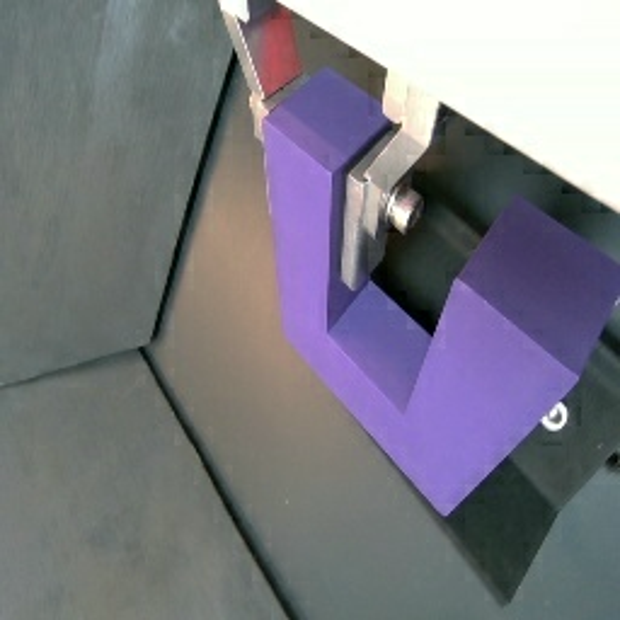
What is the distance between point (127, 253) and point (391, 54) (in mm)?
281

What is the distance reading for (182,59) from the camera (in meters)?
0.254

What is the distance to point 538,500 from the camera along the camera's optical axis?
0.543 ft

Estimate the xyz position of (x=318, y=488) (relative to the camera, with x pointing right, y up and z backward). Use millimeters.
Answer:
(10, -89, -250)

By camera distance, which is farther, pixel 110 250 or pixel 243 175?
pixel 110 250

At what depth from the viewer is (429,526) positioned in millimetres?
207

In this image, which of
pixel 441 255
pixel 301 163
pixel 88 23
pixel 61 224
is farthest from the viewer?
pixel 61 224

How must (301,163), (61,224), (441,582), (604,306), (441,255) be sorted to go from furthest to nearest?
1. (61,224)
2. (441,582)
3. (441,255)
4. (301,163)
5. (604,306)

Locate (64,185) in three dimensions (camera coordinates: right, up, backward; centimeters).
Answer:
(-18.1, 7.1, -28.4)

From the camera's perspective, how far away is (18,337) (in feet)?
1.093

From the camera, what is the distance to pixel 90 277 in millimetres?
313

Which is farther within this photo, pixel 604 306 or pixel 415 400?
pixel 415 400

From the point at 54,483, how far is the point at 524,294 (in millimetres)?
365

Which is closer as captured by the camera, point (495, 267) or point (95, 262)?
point (495, 267)

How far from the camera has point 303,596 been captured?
0.872 ft

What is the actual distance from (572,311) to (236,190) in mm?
224

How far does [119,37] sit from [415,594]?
1.049ft

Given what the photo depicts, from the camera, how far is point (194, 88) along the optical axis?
0.262 meters

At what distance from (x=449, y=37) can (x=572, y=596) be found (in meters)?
0.194

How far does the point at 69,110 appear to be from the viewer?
26.4 centimetres

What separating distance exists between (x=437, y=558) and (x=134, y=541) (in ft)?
0.741

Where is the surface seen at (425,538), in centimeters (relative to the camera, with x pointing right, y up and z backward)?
(6.8, -9.6, -20.9)

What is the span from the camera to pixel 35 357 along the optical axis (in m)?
0.341
